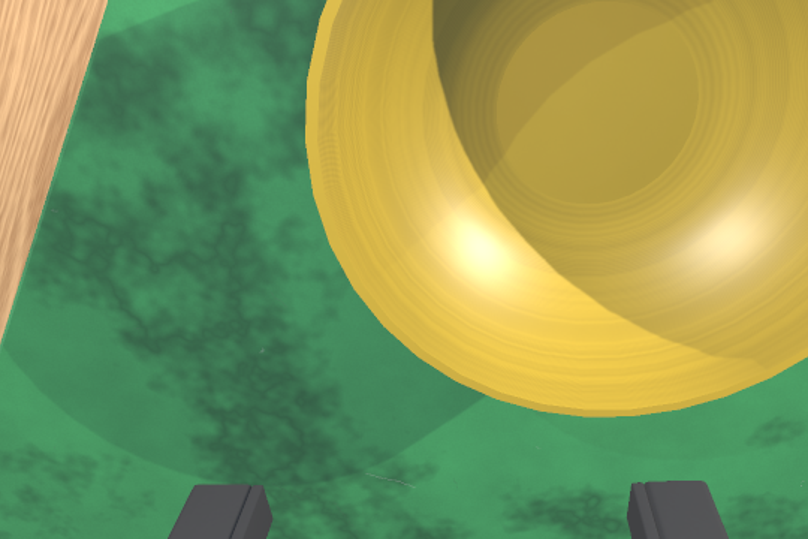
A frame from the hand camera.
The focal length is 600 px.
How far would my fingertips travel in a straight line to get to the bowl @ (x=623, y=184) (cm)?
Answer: 13.2 centimeters
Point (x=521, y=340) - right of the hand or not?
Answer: yes
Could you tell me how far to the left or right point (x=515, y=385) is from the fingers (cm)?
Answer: 1.9 centimeters right
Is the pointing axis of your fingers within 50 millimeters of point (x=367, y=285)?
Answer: yes
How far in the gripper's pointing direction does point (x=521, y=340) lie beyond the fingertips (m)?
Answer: 0.080 meters
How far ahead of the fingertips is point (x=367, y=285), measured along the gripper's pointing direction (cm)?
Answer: 5.9 centimeters
